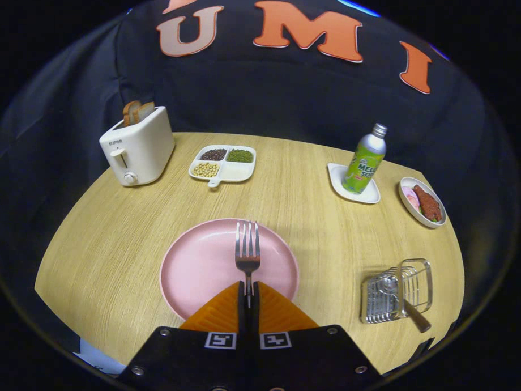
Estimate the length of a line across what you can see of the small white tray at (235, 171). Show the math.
True size ≈ 16.3 cm
Edge pixels: (189, 166), (254, 166)
Size in the image = 254 − 189 = 65 px
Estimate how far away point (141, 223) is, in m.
0.333
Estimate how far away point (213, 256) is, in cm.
28.5
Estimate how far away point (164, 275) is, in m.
0.239
